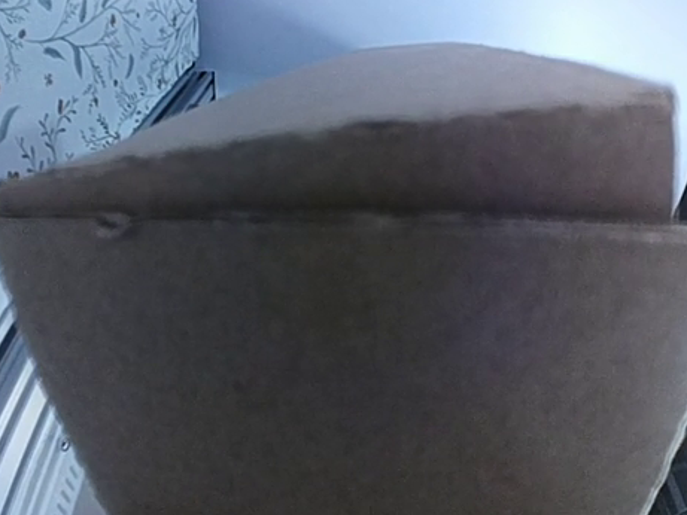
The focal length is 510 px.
depth of the spot at pixel 134,252 - 0.05 m
distance the spot at pixel 479,462 to the spot at pixel 157,5 - 0.56 m
the spot at pixel 125,110 depth estimate - 0.44 m
less depth (the spot at pixel 479,462 vs the spot at pixel 215,63) - the spot at pixel 479,462
